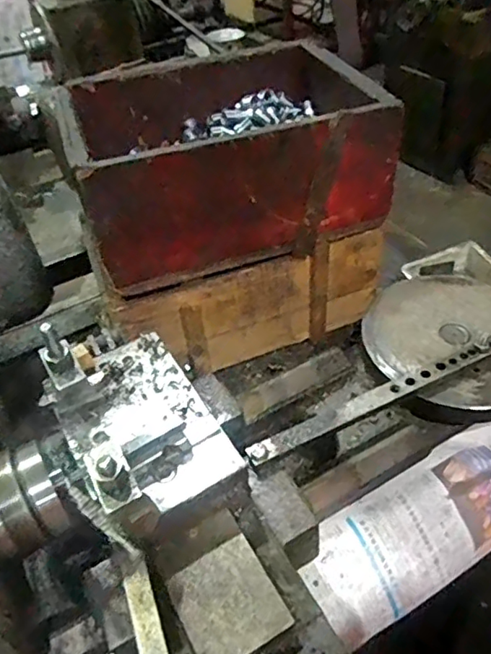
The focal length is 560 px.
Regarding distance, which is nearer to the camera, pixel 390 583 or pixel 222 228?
pixel 390 583

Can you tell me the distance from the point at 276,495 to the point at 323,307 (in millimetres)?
342

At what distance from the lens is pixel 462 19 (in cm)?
206.4

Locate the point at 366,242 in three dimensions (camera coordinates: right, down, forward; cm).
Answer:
(15.7, -10.9, 72.2)

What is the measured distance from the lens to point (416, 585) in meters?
0.55

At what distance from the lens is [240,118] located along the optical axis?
0.72m

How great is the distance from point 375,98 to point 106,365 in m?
0.41

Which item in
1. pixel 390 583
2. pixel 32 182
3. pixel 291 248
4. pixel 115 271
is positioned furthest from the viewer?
pixel 32 182

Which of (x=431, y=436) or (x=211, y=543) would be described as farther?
(x=431, y=436)

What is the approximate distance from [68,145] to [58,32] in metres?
0.74

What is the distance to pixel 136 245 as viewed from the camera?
1.934 ft

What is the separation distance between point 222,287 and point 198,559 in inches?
13.12

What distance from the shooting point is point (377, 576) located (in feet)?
1.77

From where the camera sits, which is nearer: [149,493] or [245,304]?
[149,493]

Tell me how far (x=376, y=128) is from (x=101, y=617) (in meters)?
0.53

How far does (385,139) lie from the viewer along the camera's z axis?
0.61 meters

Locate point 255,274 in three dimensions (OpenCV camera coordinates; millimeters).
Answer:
(12, -63, 678)

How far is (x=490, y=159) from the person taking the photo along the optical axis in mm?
2324

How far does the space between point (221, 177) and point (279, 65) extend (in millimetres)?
271

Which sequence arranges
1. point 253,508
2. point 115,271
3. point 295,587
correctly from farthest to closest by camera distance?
point 115,271
point 253,508
point 295,587

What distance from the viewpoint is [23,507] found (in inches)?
14.71

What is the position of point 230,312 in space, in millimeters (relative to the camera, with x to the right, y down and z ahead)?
(-18, -18, 700)

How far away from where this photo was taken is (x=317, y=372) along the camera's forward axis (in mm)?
592
